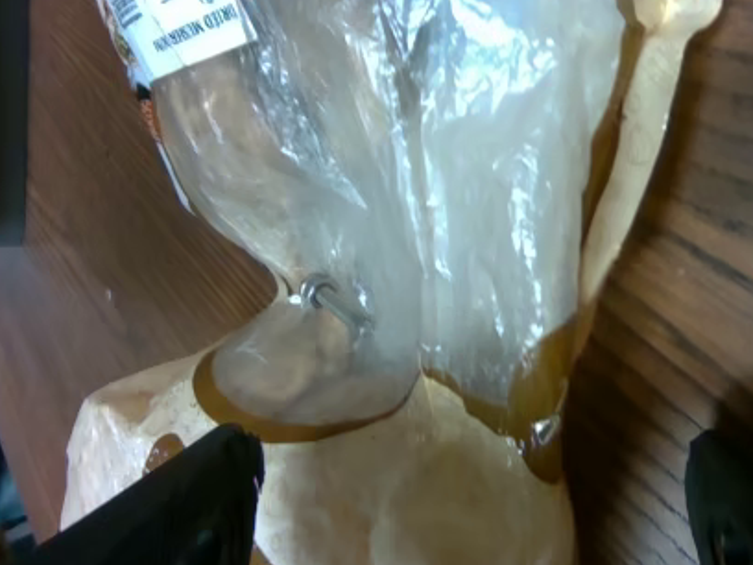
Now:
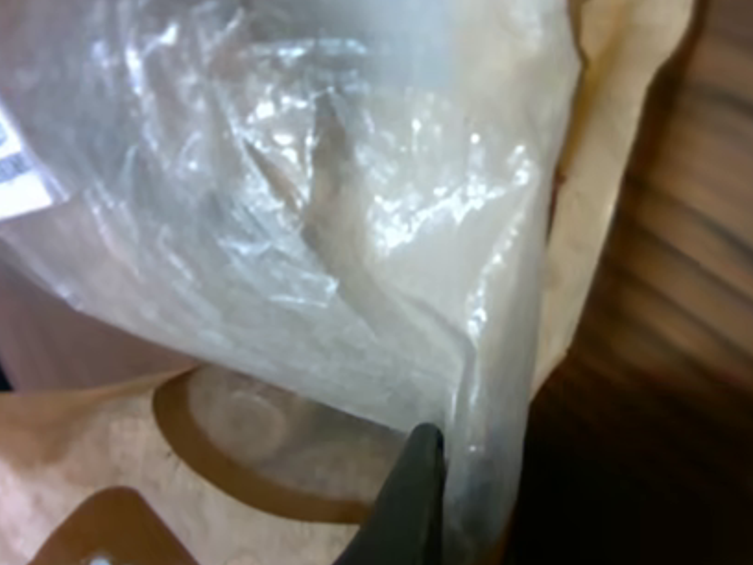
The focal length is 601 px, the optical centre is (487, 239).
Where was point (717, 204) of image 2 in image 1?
[676, 314]
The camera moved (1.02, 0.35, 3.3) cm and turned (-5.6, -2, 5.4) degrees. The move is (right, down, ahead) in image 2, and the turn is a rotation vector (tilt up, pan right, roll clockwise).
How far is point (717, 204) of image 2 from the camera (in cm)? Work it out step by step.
Match in image 1: (676, 314)
Lens distortion: small
Corrected for the turn = (676, 314) rotated by (5.6, 2, -5.4) degrees = (702, 236)
Disparity in y = 236 - 204 = 32 px
Pixels from centre = 236 - 239 = -3 px
Depth = (focal length × move down - pixels from centre × move ahead) / disparity = (601 × 0.35 - (-3) × 3.3) / 32 = (210.35 - (-9.9)) / 32 = 220.25 / 32 = 6.9 cm
